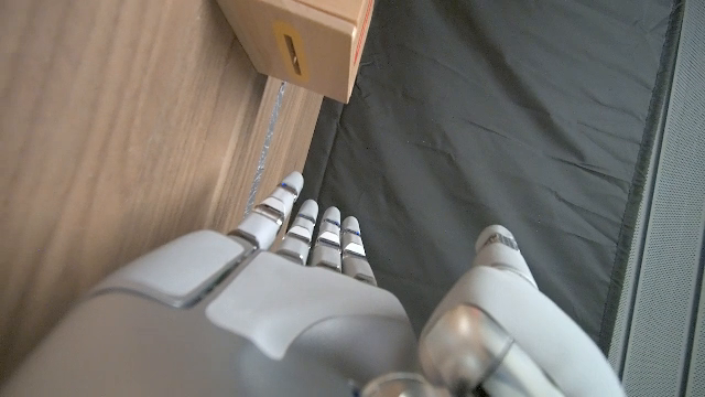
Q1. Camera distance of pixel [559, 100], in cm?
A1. Its depth is about 63.7 cm.

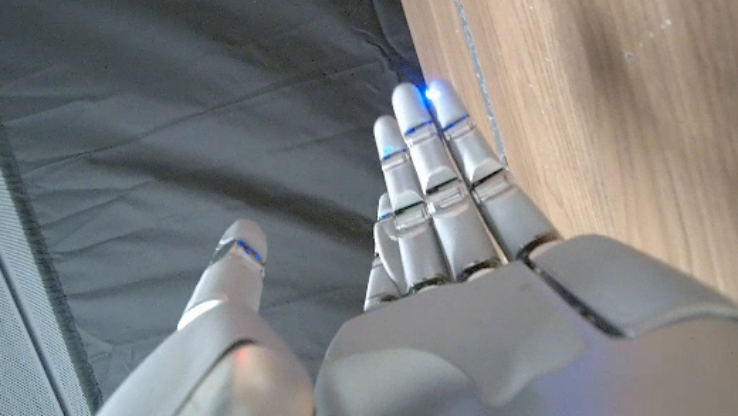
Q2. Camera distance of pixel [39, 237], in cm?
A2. Its depth is about 67.8 cm.

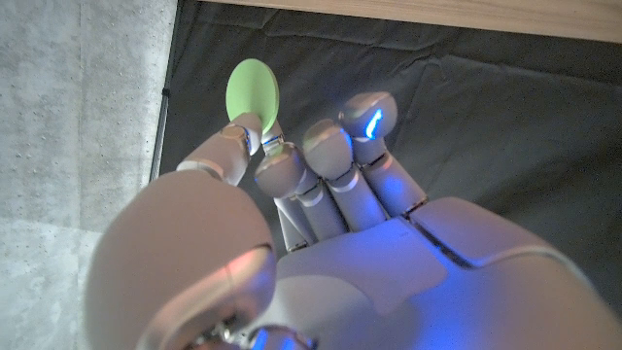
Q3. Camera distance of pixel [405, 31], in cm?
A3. Its depth is about 46.5 cm.

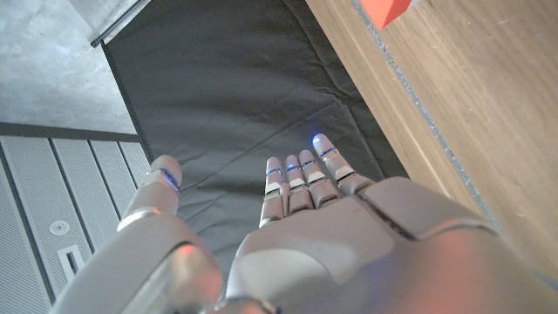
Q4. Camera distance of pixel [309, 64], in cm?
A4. Its depth is about 65.3 cm.

